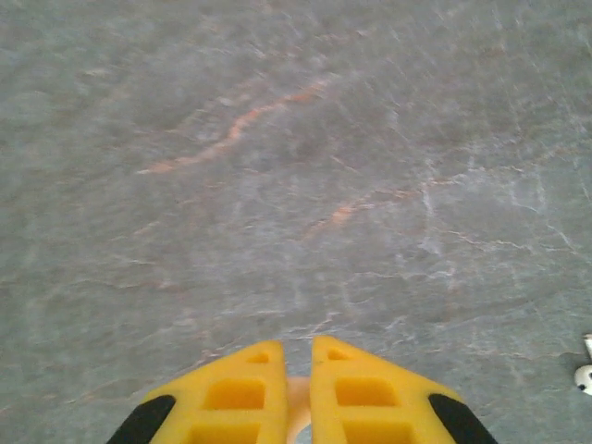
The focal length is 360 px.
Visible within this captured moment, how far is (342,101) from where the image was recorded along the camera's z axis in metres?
0.275

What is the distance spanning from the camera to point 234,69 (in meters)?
0.305

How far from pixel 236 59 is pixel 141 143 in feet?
0.370

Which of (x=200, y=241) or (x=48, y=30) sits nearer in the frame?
(x=200, y=241)

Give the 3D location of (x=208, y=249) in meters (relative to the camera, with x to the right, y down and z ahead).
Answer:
(-0.074, 0.025, 0.294)

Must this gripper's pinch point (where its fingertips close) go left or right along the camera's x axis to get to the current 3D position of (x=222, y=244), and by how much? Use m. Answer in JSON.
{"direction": "left", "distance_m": 0.062}

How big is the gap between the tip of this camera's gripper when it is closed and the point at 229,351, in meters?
0.205

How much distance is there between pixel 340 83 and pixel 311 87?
24 mm

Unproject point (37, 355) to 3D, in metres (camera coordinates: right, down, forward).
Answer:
(-0.244, 0.127, 0.334)

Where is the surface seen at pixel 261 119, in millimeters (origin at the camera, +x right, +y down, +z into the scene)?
(-31, -80, 293)

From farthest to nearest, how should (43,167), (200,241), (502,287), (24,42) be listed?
(24,42), (43,167), (200,241), (502,287)

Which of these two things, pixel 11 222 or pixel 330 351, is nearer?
pixel 330 351

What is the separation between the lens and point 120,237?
0.320 meters

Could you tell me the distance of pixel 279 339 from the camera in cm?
26.9

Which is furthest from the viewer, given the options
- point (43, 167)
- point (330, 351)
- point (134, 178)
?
point (43, 167)

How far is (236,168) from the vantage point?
0.966 feet

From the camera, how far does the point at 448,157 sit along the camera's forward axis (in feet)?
0.816

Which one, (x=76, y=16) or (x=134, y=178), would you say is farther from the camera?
(x=76, y=16)

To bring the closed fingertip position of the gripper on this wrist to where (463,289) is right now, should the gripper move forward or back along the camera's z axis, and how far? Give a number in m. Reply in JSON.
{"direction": "forward", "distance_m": 0.144}

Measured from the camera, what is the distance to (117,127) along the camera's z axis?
0.335 meters

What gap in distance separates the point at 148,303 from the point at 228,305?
0.075m

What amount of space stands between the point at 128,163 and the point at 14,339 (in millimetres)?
204

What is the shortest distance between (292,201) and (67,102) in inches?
10.29

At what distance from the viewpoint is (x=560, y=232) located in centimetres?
22.5

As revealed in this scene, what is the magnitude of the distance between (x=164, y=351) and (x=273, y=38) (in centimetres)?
27.3

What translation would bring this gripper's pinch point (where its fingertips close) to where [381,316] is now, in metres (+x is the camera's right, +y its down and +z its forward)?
(0.056, 0.033, 0.157)

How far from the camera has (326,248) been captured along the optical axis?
0.874ft
